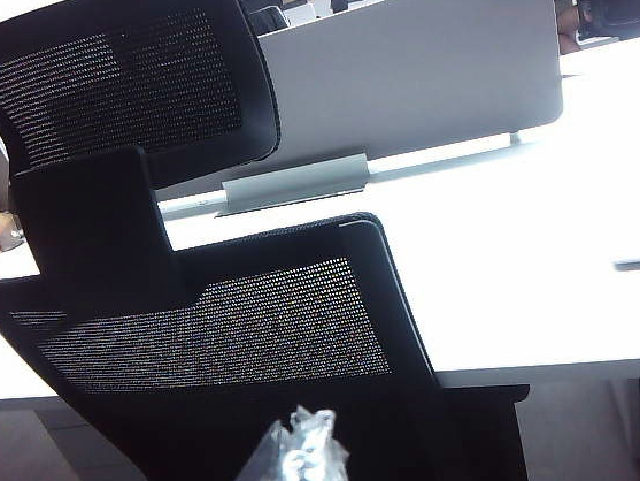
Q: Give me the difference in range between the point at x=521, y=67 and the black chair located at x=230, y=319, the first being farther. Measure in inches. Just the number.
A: 21
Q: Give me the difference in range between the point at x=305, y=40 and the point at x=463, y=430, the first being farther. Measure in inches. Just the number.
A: 19
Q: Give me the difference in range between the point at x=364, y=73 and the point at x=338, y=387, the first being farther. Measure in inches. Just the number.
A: 22
